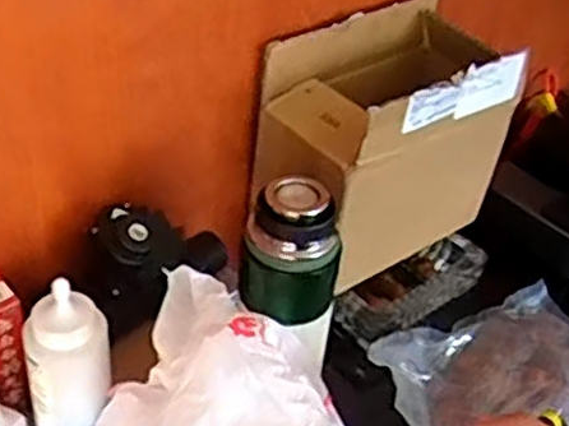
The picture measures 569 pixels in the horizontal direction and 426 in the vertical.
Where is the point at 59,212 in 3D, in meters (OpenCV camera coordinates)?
(-0.158, 0.000, 0.587)

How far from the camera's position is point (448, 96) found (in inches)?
23.84

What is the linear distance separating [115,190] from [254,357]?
0.200 meters

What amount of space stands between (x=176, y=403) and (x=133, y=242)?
157 millimetres

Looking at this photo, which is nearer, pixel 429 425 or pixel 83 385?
pixel 83 385

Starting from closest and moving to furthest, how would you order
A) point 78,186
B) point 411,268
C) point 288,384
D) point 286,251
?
1. point 288,384
2. point 286,251
3. point 78,186
4. point 411,268

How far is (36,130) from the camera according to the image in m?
0.540

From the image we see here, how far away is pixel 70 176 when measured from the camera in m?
0.578

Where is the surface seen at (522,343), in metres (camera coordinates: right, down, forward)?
(0.186, 0.102, 0.653)

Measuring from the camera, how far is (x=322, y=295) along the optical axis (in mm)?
536

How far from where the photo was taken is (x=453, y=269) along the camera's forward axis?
733mm

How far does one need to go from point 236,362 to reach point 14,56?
227mm

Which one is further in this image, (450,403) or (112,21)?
(450,403)

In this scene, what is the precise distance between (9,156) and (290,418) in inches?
9.63

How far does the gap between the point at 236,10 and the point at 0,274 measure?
24.4cm

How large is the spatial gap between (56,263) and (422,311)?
1.020ft

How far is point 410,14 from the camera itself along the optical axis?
2.279 feet

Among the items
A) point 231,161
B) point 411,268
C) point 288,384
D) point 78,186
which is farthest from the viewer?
point 411,268

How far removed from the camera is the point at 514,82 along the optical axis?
66.0 centimetres

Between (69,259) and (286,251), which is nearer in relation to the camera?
(286,251)

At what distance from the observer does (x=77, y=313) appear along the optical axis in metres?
0.512

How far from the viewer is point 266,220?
503mm

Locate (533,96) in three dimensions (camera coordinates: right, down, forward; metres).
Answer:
(0.276, -0.129, 0.927)
